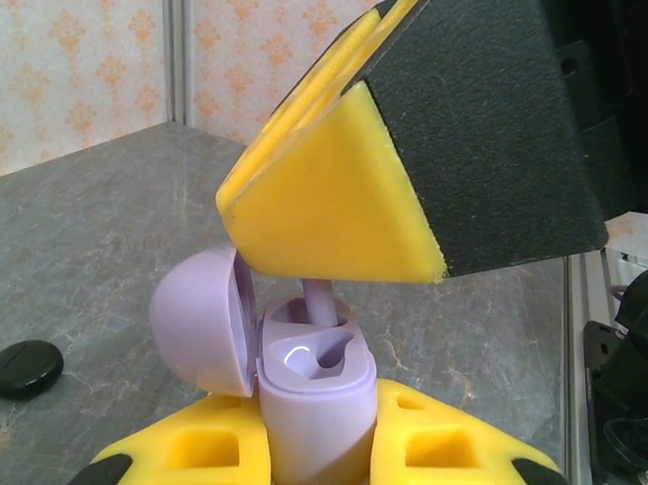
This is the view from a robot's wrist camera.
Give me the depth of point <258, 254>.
Depth: 0.087 meters.
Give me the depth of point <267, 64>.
Depth: 0.760 meters.
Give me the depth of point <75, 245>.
Depth: 0.478 meters.
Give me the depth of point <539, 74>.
Depth: 0.069 meters.
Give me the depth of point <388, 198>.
Depth: 0.070 meters.
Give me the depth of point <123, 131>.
Depth: 0.778 meters.
